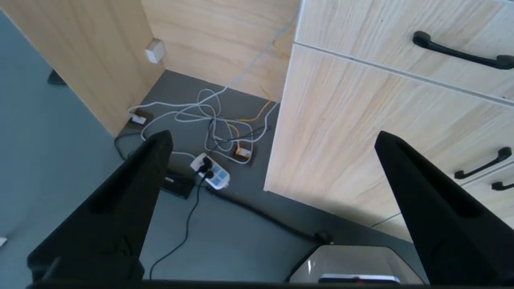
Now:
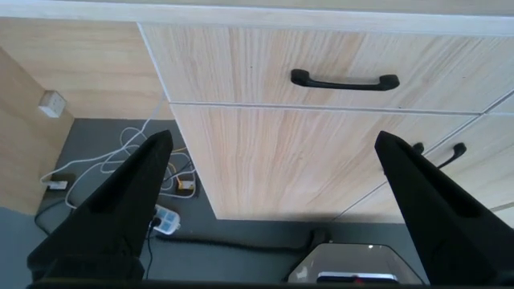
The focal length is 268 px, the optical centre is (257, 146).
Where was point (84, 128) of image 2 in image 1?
[170, 80]
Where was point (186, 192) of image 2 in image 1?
[242, 158]
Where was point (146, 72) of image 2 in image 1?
[242, 41]
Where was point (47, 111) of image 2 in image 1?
[150, 56]
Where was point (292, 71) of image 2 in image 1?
[416, 33]
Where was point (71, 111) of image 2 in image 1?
[165, 61]
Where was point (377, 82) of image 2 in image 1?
[495, 59]
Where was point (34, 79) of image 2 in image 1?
[150, 26]
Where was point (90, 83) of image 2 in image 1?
[191, 40]
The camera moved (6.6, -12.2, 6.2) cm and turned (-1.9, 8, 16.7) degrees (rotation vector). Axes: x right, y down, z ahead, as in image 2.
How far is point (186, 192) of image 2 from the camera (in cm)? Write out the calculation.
Match in image 1: (242, 158)
Lens distortion: small
Corrected for the turn = (242, 158) rotated by (1.9, -8, -16.7) degrees = (207, 159)
Parallax in y = 159 − 192 = -33 px
Pixels from centre = 159 − 146 = 13 px
Depth = (focal length × move down − pixels from centre × move ahead) ÷ parallax = (268 × (-12.2) − 13 × 6.2) ÷ (-33) = (-3269.6 − 80.6) ÷ (-33) = -3350.2 ÷ (-33) = 101.5 cm
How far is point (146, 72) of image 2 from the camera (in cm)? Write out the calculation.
Match in image 1: (242, 41)
Lens distortion: small
Corrected for the turn = (242, 41) rotated by (1.9, -8, -16.7) degrees = (172, 43)
Parallax in y = 43 − 72 = -29 px
Pixels from centre = 43 − 146 = -103 px
Depth = (focal length × move down − pixels from centre × move ahead) ÷ parallax = (268 × (-12.2) − (-103) × 6.2) ÷ (-29) = (-3269.6 − (-638.6)) ÷ (-29) = -2631 ÷ (-29) = 90.7 cm
